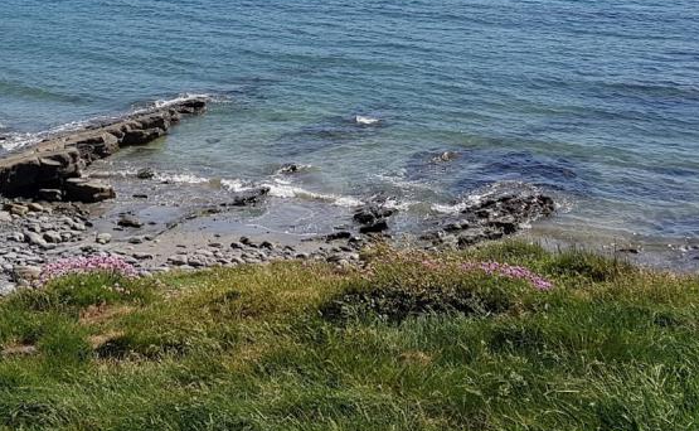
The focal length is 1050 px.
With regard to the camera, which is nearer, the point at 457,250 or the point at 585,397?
the point at 585,397

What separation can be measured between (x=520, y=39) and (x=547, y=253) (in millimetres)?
26926

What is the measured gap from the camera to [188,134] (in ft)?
102

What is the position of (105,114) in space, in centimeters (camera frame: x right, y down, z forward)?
(-789, -328, 3333)

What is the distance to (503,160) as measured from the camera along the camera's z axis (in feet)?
92.8

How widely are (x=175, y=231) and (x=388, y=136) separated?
9.11 m

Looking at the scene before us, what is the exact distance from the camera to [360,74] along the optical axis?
37698 mm

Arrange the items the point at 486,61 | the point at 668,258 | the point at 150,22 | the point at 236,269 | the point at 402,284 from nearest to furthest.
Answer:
the point at 402,284 → the point at 236,269 → the point at 668,258 → the point at 486,61 → the point at 150,22

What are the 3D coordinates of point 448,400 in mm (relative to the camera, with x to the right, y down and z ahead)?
(869, 1647, 9680)

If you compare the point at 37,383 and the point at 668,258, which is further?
the point at 668,258

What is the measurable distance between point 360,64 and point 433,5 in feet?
45.9

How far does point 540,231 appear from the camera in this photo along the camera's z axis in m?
23.2

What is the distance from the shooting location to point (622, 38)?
143ft

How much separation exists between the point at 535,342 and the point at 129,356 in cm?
445

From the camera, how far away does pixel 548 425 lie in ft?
29.4

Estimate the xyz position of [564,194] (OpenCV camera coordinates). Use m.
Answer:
(4.99, -0.50, 25.59)

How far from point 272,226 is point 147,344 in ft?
38.4

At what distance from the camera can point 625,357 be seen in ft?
35.6

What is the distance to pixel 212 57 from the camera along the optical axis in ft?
135

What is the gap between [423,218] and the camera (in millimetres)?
24084

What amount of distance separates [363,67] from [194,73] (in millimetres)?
6237

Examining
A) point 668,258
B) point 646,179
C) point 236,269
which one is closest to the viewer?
point 236,269

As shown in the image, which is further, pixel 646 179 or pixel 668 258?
pixel 646 179
